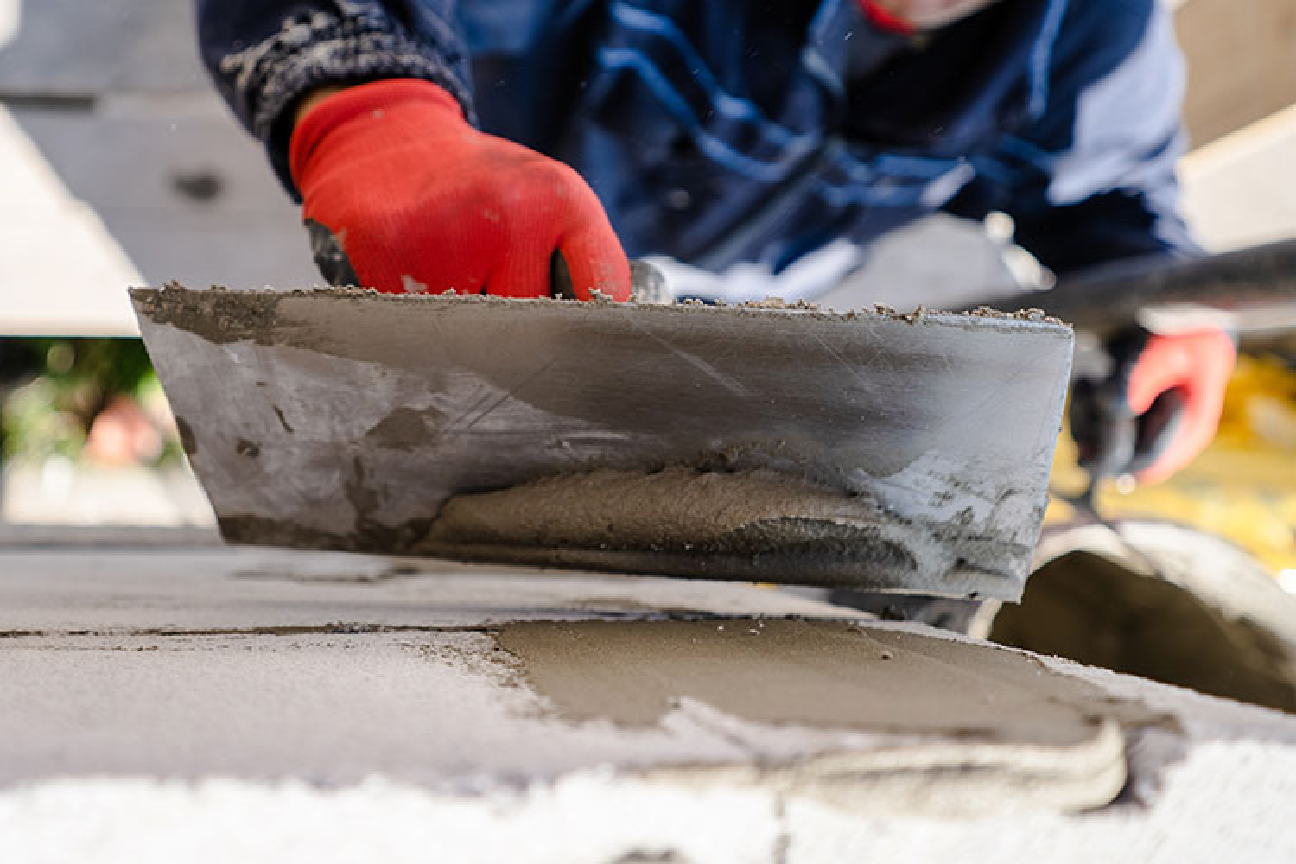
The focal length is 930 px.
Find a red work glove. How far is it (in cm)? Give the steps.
Position in the image: (441, 201)
Edges: (289, 149), (628, 266)
Apparent size = √((628 - 289)² + (266 - 149)²) = 359 px
Real size ≈ 12.6 cm
Distance = focal length · real size / apparent size = 930 · 12.6 / 359 = 32.6 cm
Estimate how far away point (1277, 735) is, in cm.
18.3
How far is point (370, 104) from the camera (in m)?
0.367
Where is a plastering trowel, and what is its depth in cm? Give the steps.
Position in the image: (622, 432)
Edges: (173, 405), (1051, 453)
Apparent size = √((1051 - 173)² + (453 - 405)²) = 879 px
Real size ≈ 25.7 cm
Distance = focal length · real size / apparent size = 930 · 25.7 / 879 = 27.2 cm
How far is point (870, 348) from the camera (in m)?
0.247
